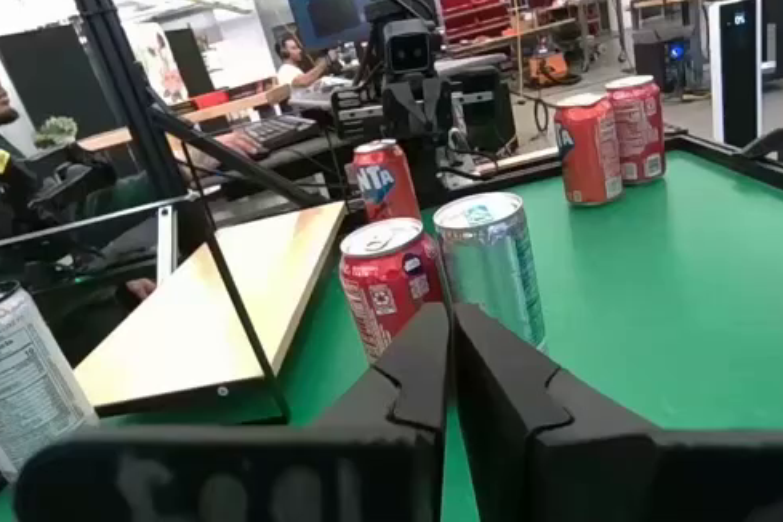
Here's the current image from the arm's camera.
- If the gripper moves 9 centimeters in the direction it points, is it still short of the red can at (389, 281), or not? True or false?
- true
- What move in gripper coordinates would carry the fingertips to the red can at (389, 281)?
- 1.8 centimeters to the left, 7.5 centimeters down and 18.0 centimeters forward
